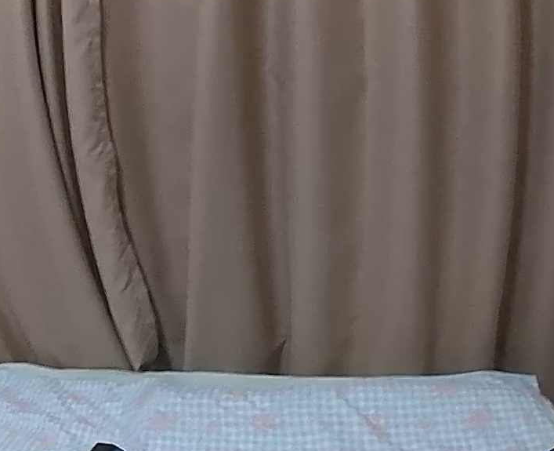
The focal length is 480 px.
The camera is separated from pixel (309, 63) by 33.7 in.
The camera is separated from pixel (146, 255) by 42.1 in.
The camera is separated from pixel (238, 325) by 41.4 in.
The camera is separated from pixel (91, 154) by 36.7 in.
